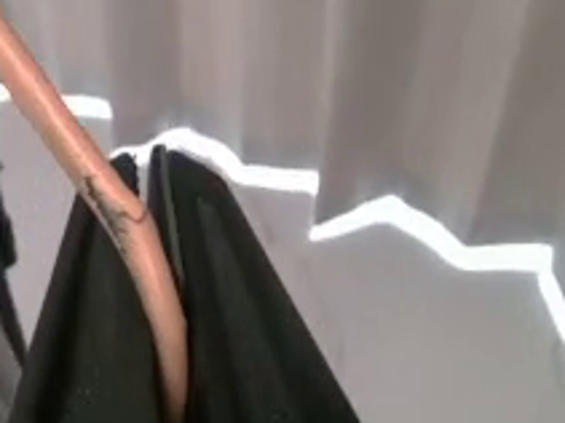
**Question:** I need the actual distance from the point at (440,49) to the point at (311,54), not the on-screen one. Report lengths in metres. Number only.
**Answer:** 0.19

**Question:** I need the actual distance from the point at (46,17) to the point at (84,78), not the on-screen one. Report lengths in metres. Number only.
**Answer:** 0.13

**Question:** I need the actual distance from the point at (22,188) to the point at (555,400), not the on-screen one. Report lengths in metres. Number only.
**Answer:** 0.92

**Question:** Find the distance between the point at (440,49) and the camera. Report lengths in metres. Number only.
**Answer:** 1.30

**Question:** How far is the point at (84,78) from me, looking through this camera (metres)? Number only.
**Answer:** 1.57

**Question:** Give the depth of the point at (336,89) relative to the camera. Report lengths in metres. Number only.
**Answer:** 1.39

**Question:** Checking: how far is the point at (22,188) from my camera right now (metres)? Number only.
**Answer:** 1.53

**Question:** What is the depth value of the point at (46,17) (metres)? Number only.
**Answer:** 1.52

